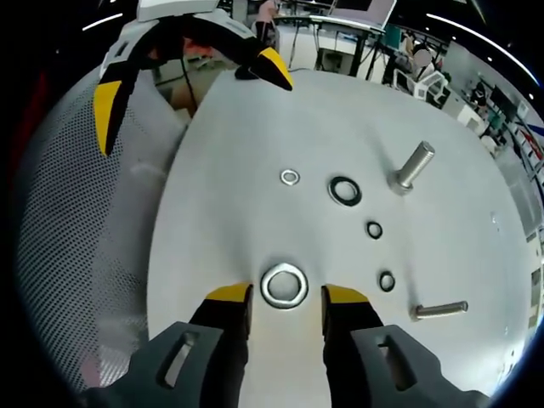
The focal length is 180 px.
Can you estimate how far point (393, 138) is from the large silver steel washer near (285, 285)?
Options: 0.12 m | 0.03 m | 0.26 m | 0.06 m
0.26 m
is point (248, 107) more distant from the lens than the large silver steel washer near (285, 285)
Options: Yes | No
Yes
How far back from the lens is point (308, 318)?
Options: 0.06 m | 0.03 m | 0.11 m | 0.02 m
0.11 m
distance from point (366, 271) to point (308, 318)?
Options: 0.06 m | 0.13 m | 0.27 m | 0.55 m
0.06 m
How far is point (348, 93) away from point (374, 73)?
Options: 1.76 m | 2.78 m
1.76 m
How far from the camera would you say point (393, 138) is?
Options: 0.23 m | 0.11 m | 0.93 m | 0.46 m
0.23 m
